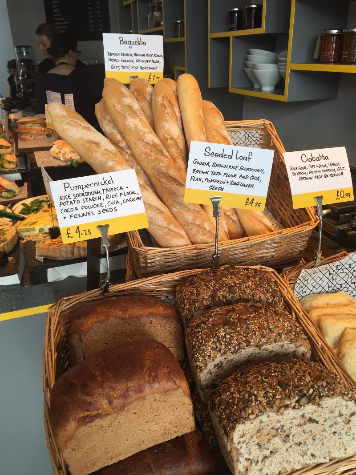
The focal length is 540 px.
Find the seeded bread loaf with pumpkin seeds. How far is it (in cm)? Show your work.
Pixel: (241, 341)
Edge pixels: (188, 356), (299, 326)
Size in pixels = sqrt((299 - 188)^2 + (356 - 326)^2) = 115 px
Real size ≈ 18.0 cm
Distance = focal length * real size / size in pixels = 540 * 18.0 / 115 = 84.5 cm
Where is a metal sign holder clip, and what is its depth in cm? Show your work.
Pixel: (216, 216)
Edge pixels: (215, 269), (216, 196)
Size in pixels = sqrt((216 - 215)^2 + (269 - 196)^2) = 73 px
Real size ≈ 13.1 cm
Distance = focal length * real size / size in pixels = 540 * 13.1 / 73 = 96.9 cm
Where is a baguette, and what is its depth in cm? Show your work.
Pixel: (155, 161)
Edge pixels: (105, 79), (206, 242)
Size in pixels = sqrt((206 - 105)^2 + (242 - 79)^2) = 192 px
Real size ≈ 38.7 cm
Distance = focal length * real size / size in pixels = 540 * 38.7 / 192 = 108.8 cm
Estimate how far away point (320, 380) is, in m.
0.78
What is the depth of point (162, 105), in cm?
115.2
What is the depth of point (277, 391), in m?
0.77
